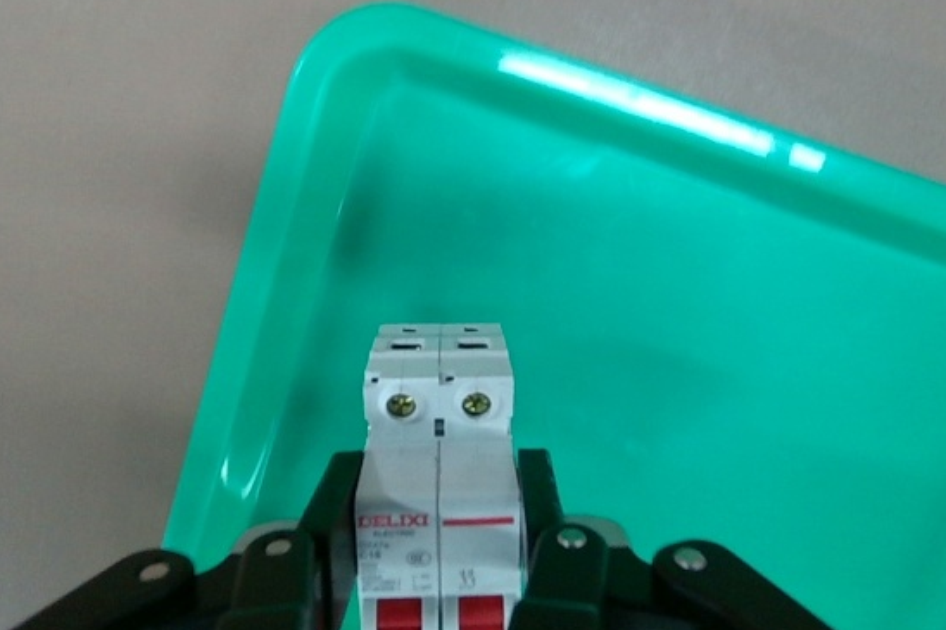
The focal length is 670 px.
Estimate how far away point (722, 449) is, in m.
0.267
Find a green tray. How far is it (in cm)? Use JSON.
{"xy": [769, 330], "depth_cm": 25.8}
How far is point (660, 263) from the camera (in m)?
0.258
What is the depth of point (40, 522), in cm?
29.9
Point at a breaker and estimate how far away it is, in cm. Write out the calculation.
Location: (439, 497)
Endpoints: (358, 489), (518, 489)
Size in pixels = 518 - 358 = 160 px
Physical size ~ 3.4 cm
Depth = focal length * physical size / size in pixels = 670 * 3.4 / 160 = 14.2 cm
